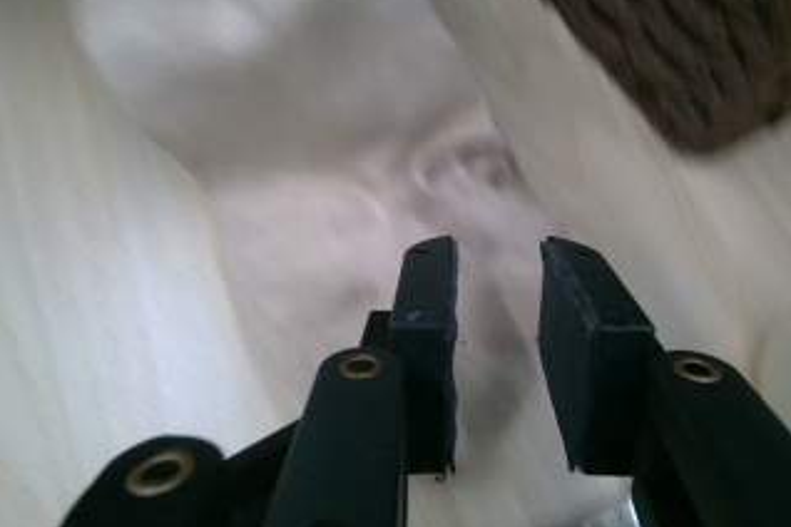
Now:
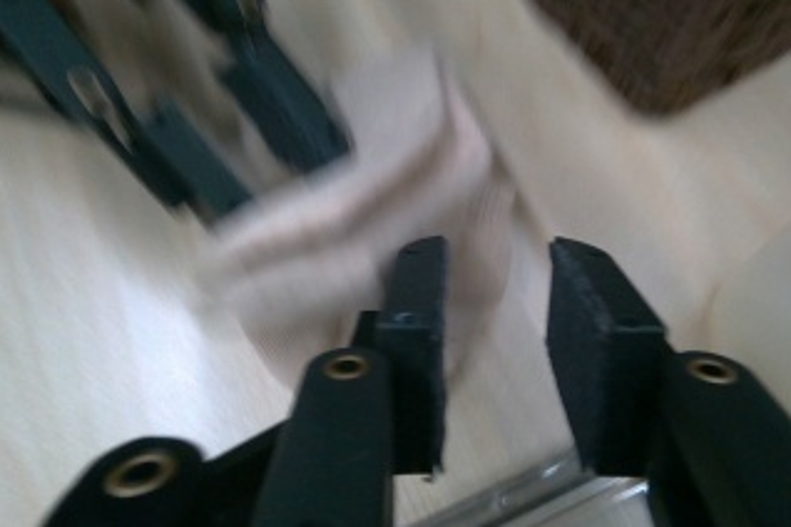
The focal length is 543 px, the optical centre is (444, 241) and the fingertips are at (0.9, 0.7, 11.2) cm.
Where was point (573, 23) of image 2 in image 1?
[614, 60]
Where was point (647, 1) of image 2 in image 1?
[697, 35]
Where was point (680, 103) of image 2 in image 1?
[725, 141]
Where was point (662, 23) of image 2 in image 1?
[712, 58]
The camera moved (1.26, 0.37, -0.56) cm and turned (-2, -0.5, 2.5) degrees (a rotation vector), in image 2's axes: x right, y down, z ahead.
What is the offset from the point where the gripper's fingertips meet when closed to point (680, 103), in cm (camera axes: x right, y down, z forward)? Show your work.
In image 1: (725, 141)
Lens distortion: small
With the camera's turn undone = (725, 141) rotated by (2, 0.5, -2.5) degrees = (728, 108)
Shift in x = 728 − 680 = 48 px
Pixels from centre = 728 − 444 = 284 px
Depth = (focal length × move right − pixels from centre × move ahead) ÷ shift = (543 × 1.26 − 284 × (-0.56)) ÷ 48 = (684.18 − (-159.04)) ÷ 48 = 843.22 ÷ 48 = 17.6 cm
Right of the camera = (x − centre x) × depth ÷ focal length = (680 − 444) × 17.6 ÷ 543 = 7.6 cm
Down from the camera = (y − centre y) × depth ÷ focal length = (103 − 241) × 17.6 ÷ 543 = -4.5 cm
Offset = (right, down, depth) − fingertips = (7.6, -4.5, 17.6) − (0.9, 0.7, 11.2) = (6.7, -5.2, 6.4) cm
If I closed now, would that point be between the fingertips? no
